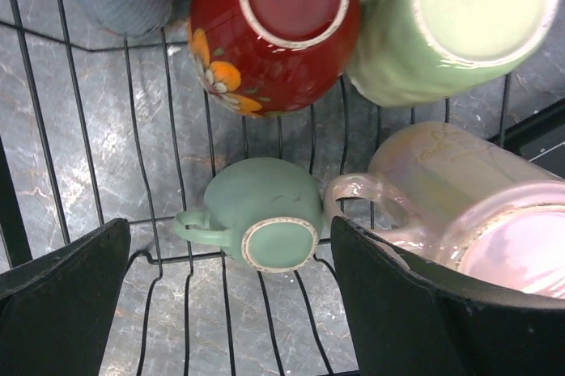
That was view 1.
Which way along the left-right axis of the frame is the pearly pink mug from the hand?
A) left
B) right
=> B
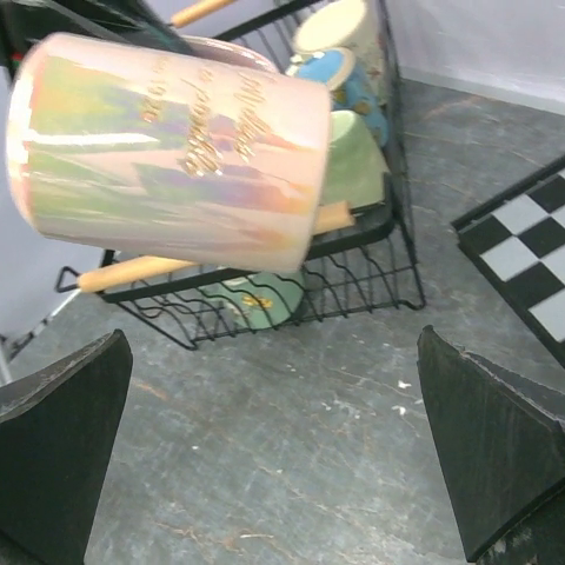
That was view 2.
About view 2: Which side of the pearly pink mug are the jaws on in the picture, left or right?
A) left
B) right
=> B
